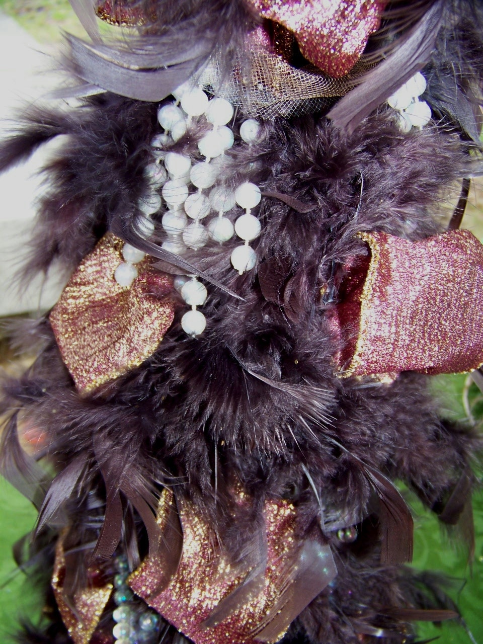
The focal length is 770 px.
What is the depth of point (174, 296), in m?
0.23
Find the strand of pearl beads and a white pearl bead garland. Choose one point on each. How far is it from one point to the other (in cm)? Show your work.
Strand of pearl beads: at (246, 227), depth: about 22.1 cm
White pearl bead garland: at (202, 179), depth: about 21.8 cm
Difference in the image plane: about 1.8 cm
Depth difference = 22.1 - 21.8 = 0.3 cm
Total distance = sqrt(difference in the image plane^2 + depth difference^2) = sqrt(1.8^2 + 0.3^2) = 1.8 cm
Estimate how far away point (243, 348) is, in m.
0.23
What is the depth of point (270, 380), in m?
0.23
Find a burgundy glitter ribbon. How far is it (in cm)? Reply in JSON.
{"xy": [110, 317], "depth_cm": 24.8}
